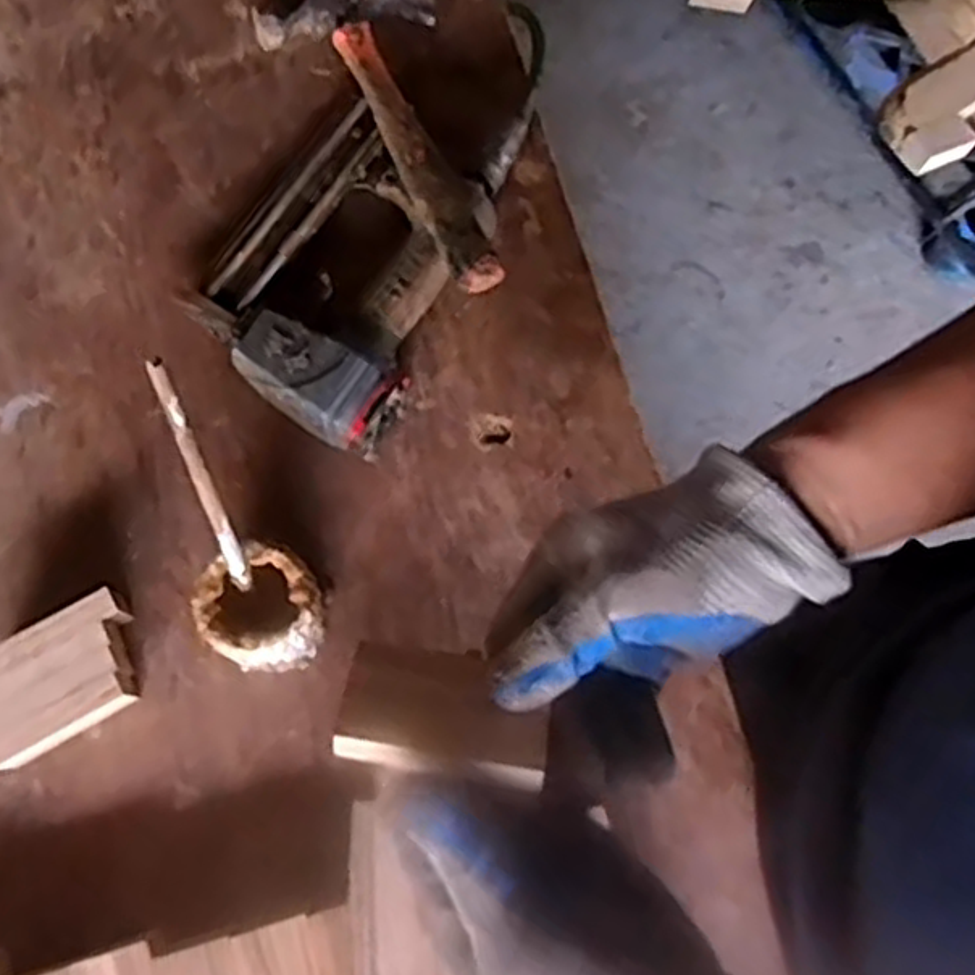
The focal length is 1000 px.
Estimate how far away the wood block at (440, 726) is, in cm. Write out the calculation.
Edges: (339, 704), (547, 730)
Actual size ≈ 8.4 cm
Size in the image = √((547 - 339)² + (730 - 704)²) = 210 px
Distance = focal length · actual size / size in the image = 1000 · 8.4 / 210 = 40.0 cm
